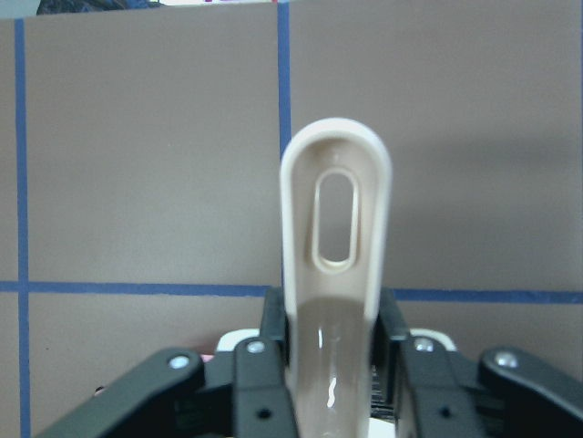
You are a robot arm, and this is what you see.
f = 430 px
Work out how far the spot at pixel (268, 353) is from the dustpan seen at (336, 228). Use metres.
Straight line: 0.239 metres.

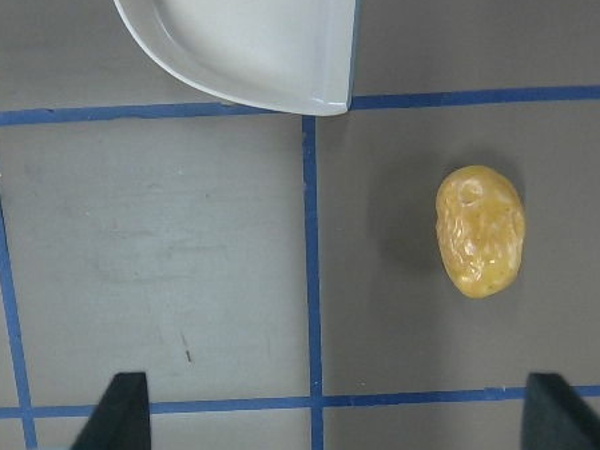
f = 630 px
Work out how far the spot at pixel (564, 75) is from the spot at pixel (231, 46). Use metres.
Straight line: 0.242 metres.

